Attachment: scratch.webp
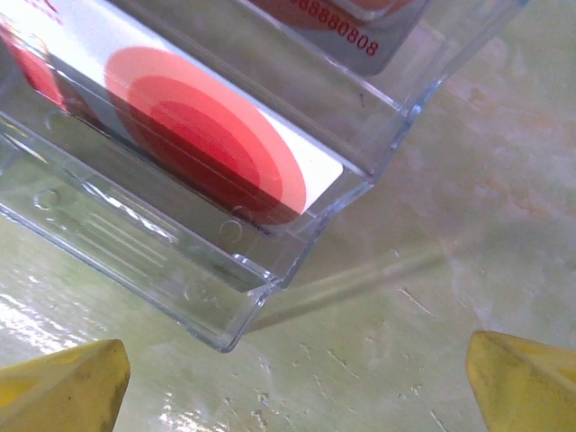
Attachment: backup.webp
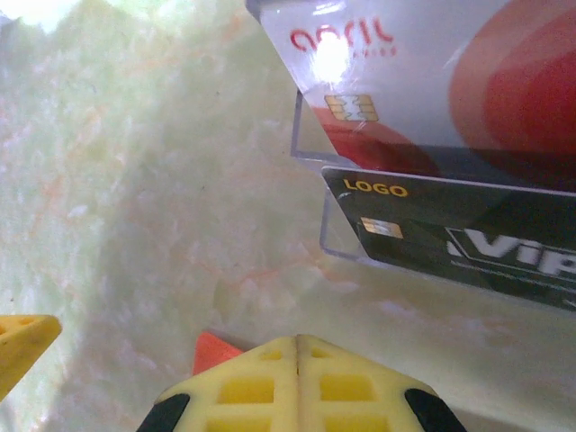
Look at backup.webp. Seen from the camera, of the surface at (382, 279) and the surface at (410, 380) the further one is the surface at (382, 279).
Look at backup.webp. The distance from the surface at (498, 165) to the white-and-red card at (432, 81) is 26mm.
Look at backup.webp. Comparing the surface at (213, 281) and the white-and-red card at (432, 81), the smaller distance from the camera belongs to the white-and-red card at (432, 81).
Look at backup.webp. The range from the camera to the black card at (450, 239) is 86mm.
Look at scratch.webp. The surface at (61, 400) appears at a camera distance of 70mm.
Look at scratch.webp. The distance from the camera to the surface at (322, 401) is 132mm.
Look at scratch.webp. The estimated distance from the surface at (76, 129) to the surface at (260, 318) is 98mm.
